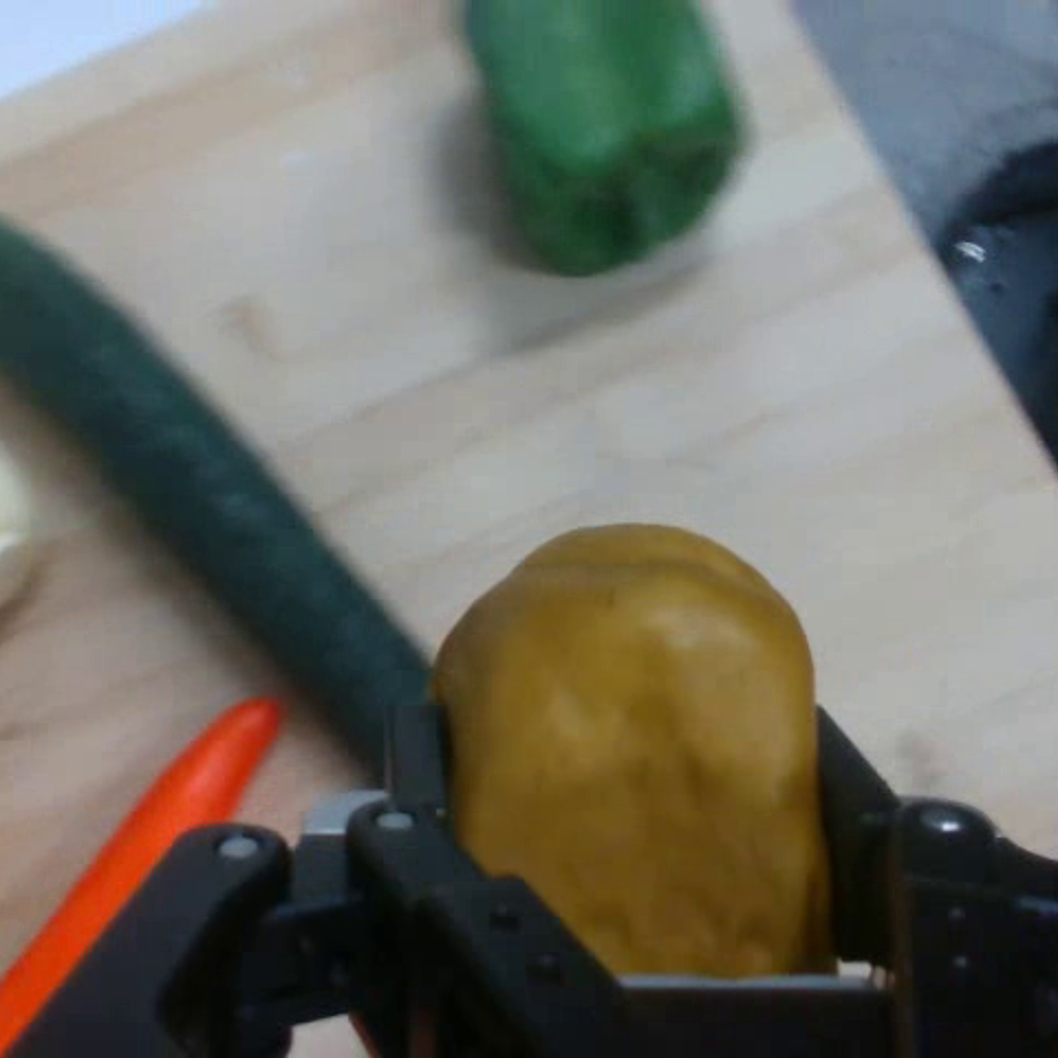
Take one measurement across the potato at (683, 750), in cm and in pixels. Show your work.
Physical size ≈ 4.1 cm
Edges: (453, 766), (816, 741)
Apparent size = √((816 − 453)² + (766 − 741)²) = 364 px
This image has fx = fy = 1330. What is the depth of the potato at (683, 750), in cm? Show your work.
Distance = focal length × physical size ÷ apparent size = 1330 × 4.1 ÷ 364 = 15.0 cm
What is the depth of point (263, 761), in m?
0.375
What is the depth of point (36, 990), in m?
0.345
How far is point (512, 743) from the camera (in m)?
0.151
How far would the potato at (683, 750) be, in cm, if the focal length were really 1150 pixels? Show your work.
Distance = focal length × physical size ÷ apparent size = 1150 × 4.1 ÷ 364 = 13.0 cm
